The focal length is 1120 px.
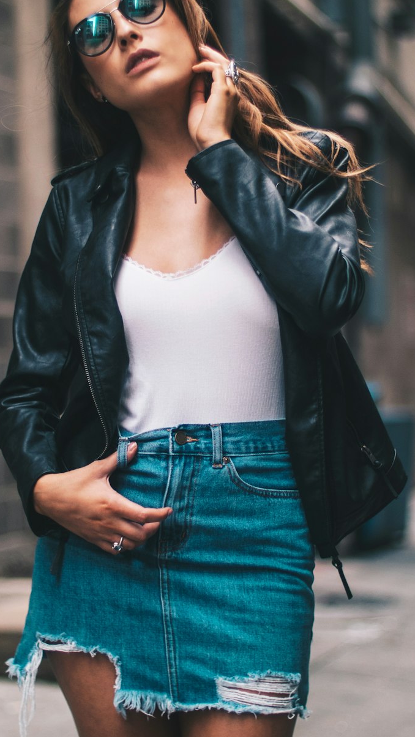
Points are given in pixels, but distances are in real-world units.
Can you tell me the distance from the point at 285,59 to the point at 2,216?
5285mm

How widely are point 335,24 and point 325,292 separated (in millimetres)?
8848

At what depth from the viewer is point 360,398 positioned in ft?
6.21

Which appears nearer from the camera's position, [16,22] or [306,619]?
[306,619]

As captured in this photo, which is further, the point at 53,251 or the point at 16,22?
the point at 16,22

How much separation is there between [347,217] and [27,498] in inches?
27.9

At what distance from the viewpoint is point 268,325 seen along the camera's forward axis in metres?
1.82

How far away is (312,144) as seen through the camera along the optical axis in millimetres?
1933

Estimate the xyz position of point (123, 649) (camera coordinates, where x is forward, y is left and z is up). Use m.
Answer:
(1.82, 0.14, -0.45)

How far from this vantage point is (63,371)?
198 cm

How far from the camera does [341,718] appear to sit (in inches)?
167

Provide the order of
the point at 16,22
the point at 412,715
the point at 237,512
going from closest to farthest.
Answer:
the point at 237,512 < the point at 412,715 < the point at 16,22

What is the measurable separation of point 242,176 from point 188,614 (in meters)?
0.70

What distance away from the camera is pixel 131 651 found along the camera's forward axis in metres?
1.82

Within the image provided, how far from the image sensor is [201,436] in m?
1.79

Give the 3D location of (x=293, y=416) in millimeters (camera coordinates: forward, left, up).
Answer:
(1798, -138, -77)

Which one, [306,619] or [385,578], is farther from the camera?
[385,578]

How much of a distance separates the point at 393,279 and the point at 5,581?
8091 millimetres

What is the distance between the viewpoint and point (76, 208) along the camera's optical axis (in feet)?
6.60

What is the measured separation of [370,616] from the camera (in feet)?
19.9

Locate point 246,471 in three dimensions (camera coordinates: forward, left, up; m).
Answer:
(1.78, -0.06, -0.16)

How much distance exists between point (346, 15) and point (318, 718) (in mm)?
6273

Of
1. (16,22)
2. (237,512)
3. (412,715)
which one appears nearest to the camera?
(237,512)
